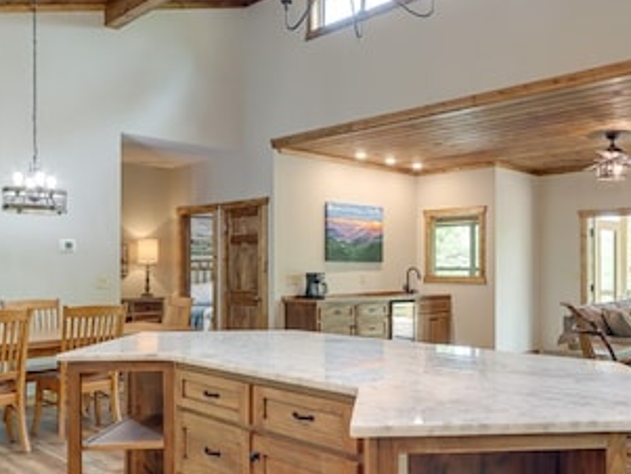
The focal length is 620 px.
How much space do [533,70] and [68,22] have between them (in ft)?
14.6

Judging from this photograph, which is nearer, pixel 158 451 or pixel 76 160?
pixel 158 451

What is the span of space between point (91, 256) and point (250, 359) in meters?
4.54

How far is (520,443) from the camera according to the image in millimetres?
1407

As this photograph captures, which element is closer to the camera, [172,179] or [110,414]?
[110,414]

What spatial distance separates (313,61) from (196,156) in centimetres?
211

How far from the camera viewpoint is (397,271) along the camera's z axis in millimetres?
8536

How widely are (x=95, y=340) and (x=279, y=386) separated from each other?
3.14m

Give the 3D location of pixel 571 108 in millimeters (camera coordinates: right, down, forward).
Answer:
(2174, -1098, 4989)

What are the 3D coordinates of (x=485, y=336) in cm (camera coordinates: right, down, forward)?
(222, 130, 778)

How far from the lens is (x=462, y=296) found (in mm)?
8092

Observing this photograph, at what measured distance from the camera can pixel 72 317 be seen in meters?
4.84

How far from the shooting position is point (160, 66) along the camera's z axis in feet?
23.1

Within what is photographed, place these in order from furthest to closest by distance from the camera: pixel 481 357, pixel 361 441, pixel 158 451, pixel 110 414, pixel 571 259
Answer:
1. pixel 571 259
2. pixel 110 414
3. pixel 158 451
4. pixel 481 357
5. pixel 361 441

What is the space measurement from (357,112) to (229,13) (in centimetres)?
245

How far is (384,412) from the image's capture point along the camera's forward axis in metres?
1.51

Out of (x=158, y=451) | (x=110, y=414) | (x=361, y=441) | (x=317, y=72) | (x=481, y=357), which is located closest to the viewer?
(x=361, y=441)

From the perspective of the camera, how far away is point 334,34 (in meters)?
6.48

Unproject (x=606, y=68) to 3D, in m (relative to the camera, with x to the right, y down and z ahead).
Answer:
(2.04, -1.19, 4.08)

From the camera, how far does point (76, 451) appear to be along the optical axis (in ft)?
9.07

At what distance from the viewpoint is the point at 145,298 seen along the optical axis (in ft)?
28.2

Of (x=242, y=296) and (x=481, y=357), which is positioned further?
(x=242, y=296)

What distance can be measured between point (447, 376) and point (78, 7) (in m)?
5.83
